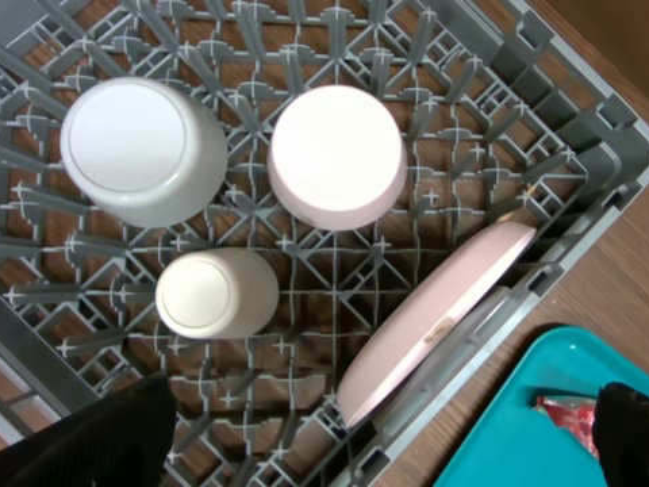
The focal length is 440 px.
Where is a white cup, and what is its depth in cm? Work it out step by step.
Pixel: (143, 140)
Endpoints: (107, 211), (178, 92)
Size in pixels = √((178 − 107)² + (211 − 92)²) = 139 px
Actual size ≈ 10.2 cm
Distance from the camera = focal length × actual size ÷ size in pixels = 440 × 10.2 ÷ 139 = 32.3 cm
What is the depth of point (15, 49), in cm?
39.7
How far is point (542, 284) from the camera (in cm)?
33.1
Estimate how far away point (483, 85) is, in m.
0.44
